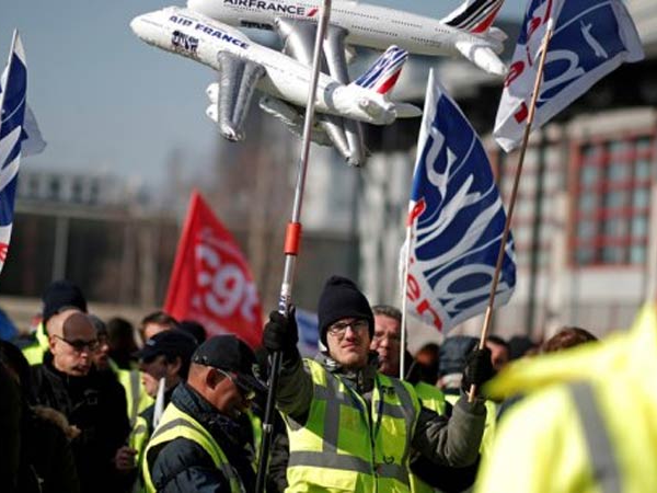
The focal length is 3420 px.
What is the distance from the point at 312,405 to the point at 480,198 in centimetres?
584

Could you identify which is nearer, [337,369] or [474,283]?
[337,369]

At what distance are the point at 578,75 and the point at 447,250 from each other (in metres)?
1.58

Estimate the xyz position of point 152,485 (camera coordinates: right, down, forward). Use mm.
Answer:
(-704, 959, 13708)

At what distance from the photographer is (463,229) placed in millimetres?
18730

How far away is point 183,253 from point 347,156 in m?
12.7

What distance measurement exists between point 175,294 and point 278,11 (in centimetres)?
1137

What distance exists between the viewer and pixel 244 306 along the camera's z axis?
2913 centimetres

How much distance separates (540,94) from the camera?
1704 cm

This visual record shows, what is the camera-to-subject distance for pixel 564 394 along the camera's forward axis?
5.57m

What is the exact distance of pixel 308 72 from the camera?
667 inches

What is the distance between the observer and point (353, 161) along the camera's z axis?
1659 cm

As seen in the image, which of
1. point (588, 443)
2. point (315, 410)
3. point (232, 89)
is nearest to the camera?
point (588, 443)

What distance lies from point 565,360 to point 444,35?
44.2 ft

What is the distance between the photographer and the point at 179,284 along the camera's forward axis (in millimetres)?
28994

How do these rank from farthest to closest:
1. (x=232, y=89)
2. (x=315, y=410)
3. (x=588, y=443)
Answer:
(x=232, y=89) > (x=315, y=410) > (x=588, y=443)

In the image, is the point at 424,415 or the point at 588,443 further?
the point at 424,415

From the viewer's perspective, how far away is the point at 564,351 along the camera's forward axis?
1385cm

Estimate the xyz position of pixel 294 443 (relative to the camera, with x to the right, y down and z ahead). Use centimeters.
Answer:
(-14, 77, 1342)

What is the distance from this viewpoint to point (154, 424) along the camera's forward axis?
17.6 m

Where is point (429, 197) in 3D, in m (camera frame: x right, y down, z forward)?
(0.55, -0.27, 18.62)

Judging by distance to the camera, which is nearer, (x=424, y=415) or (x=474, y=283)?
(x=424, y=415)

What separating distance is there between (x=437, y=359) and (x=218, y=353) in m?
8.88
